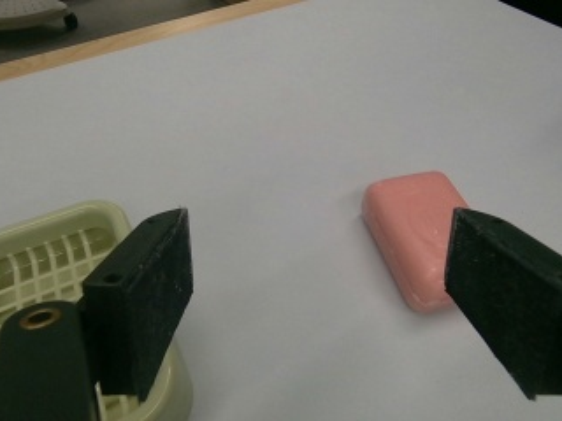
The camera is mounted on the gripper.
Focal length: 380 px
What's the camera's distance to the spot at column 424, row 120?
306 mm
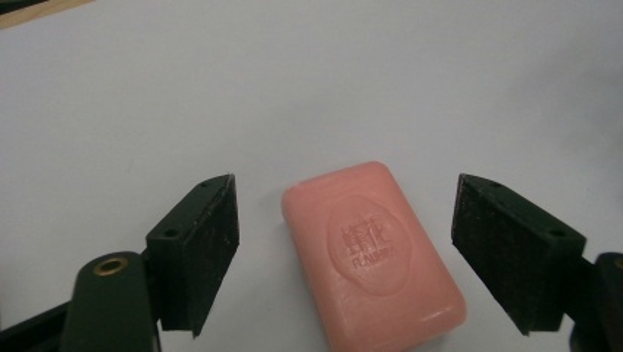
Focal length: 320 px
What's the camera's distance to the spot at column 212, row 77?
224 mm
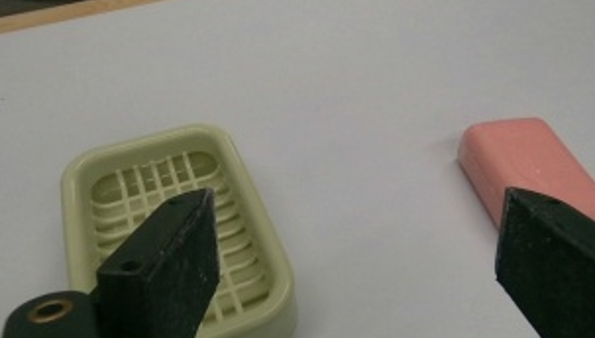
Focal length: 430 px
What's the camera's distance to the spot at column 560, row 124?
289 mm
